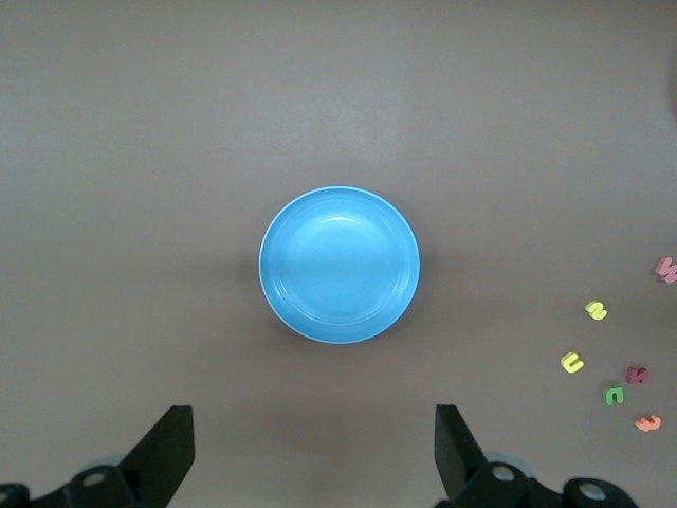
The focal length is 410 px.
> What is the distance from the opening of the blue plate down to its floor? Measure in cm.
Around 2.0cm
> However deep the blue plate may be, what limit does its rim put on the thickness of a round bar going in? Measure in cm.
Around 18.5cm
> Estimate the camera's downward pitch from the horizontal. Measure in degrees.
Around 80°
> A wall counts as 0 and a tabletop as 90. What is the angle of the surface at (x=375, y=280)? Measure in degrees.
Around 87°
